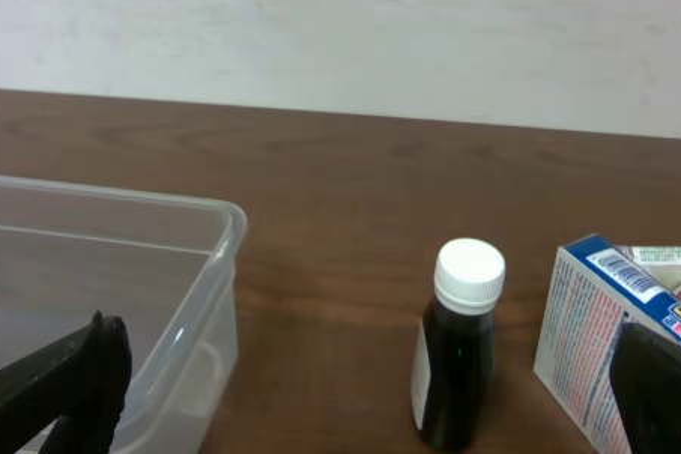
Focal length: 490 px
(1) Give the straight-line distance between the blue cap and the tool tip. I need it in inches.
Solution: Not in this picture
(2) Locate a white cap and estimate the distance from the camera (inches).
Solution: x=469, y=274, 8 in
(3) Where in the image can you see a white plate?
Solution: White plate not visible
